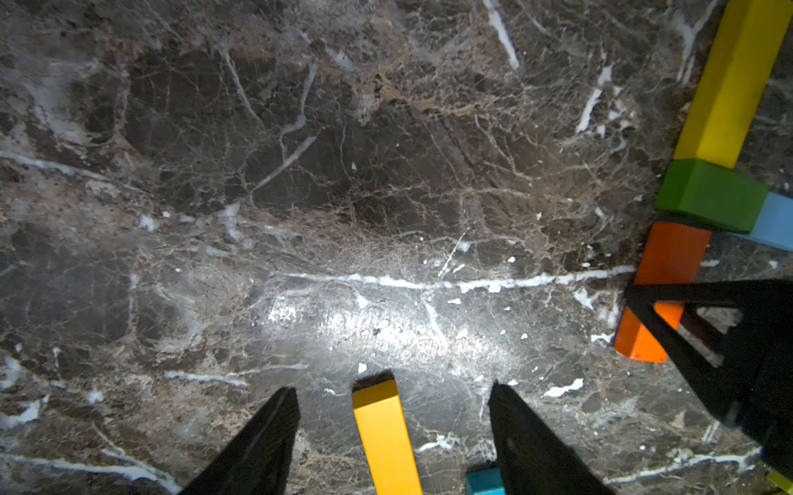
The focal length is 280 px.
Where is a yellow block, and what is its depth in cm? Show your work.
Location: (376, 401)
Opposite edges: (364, 447), (408, 436)
Span in pixels = √((408 − 364)² + (447 − 436)²) = 45 px
Physical span ≈ 2.8 cm
Distance = focal length × physical span / span in pixels = 280 × 2.8 / 45 = 17.4 cm
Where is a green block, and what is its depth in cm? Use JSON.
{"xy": [703, 191], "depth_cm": 17.2}
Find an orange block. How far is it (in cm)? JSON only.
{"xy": [675, 246], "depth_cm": 17.7}
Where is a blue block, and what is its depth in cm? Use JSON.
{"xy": [483, 478], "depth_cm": 20.2}
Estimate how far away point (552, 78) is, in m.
0.16
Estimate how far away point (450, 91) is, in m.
0.16
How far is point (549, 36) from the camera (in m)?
0.16
